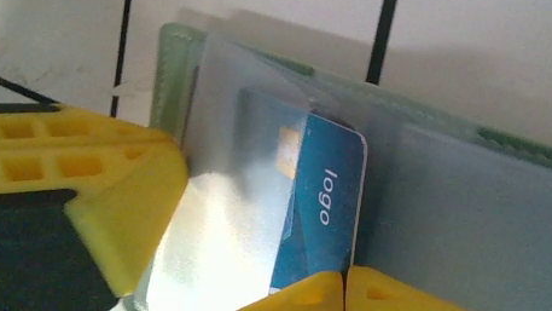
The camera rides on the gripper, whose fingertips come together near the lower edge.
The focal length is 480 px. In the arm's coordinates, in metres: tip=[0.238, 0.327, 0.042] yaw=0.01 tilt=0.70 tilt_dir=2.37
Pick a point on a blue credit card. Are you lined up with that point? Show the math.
Blue credit card: pixel (323, 213)
Spot straight below the gripper: (397, 264)
Gap right in the image ≈ -0.008 m
Gap up in the image ≈ 0.015 m
Image right, in the arm's axes = (cos(yaw), sin(yaw)) = (cos(0.01), sin(0.01)) = (1.000, 0.010)
Image up, in the arm's axes = (-sin(yaw), cos(yaw)) = (-0.010, 1.000)
Move = gap right * image right + gap up * image up = -0.008 * (1.000, 0.010) + 0.015 * (-0.010, 1.000) = (-0.008, 0.015) m
Target = tip + move = (0.238, 0.327) + (-0.008, 0.015) = (0.230, 0.342) m
Length of the move = sqrt((-0.008)^2 + 0.015^2) = 0.017 m
Lined up (within 0.02 m)? 0.017 < 0.02, so yes
